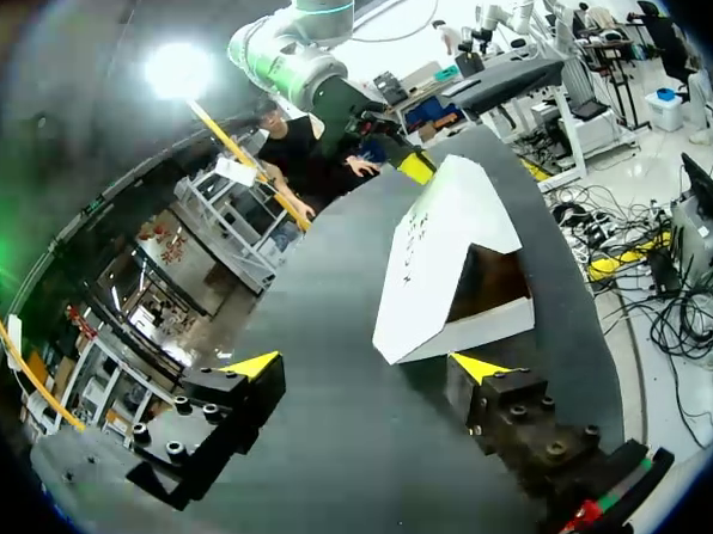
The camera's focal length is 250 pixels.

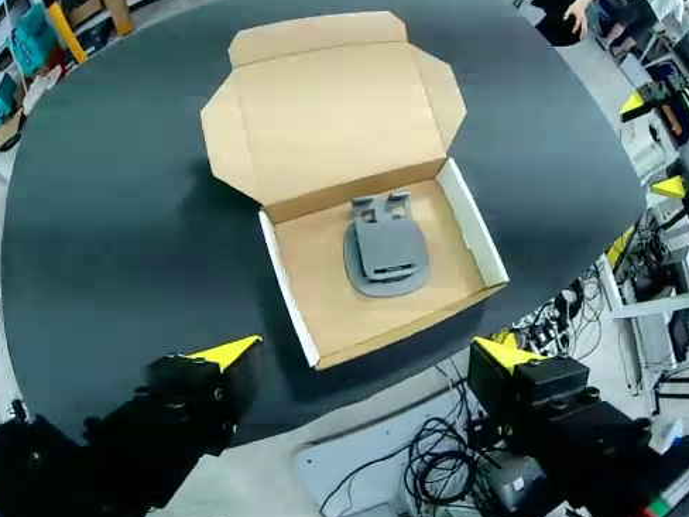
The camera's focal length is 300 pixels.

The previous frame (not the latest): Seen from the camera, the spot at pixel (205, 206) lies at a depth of 2.8 meters.
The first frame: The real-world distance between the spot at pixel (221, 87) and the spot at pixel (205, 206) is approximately 2.3 meters.
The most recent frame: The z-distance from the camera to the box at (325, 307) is 0.3 meters.
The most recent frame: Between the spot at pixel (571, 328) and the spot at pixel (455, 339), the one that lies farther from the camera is the spot at pixel (571, 328).
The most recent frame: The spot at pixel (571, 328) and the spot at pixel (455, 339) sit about 1.2 meters from each other.
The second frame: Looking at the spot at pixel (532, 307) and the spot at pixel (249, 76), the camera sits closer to the spot at pixel (249, 76).
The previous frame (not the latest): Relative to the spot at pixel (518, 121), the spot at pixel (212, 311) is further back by 2.2 meters.
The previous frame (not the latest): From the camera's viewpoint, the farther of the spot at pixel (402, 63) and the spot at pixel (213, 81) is the spot at pixel (402, 63).
